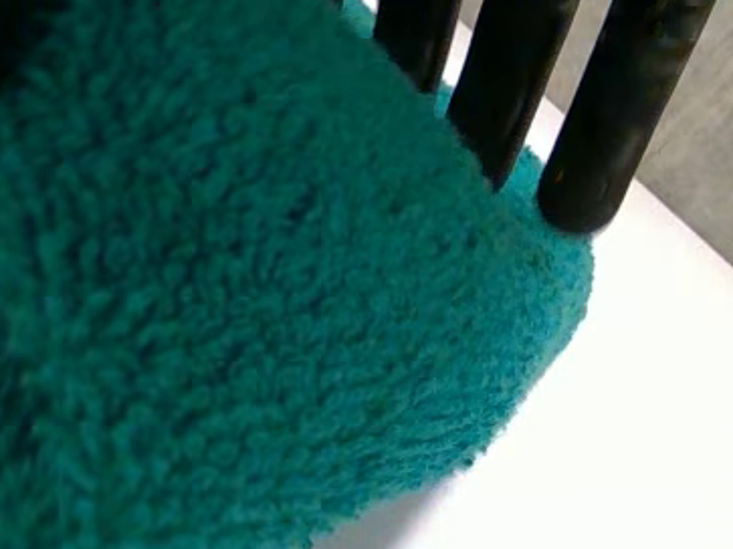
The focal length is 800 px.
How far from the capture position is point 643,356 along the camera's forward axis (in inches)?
11.67

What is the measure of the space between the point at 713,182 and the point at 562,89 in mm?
140

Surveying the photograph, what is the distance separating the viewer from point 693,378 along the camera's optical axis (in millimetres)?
312

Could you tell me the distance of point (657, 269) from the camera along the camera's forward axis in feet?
1.38

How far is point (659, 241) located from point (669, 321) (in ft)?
0.48

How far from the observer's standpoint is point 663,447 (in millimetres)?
246

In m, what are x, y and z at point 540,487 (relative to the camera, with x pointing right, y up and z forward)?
(0.039, -0.049, 0.186)

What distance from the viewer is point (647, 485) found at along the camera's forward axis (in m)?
0.22

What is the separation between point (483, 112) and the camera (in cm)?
13.6

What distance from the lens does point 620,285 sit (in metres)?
0.35

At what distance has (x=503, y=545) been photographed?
161 millimetres

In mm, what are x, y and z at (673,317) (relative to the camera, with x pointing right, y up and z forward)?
(136, -19, 364)

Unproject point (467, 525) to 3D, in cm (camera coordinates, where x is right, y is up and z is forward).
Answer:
(2.0, -4.9, 15.9)

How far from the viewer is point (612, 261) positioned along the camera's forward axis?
0.37m
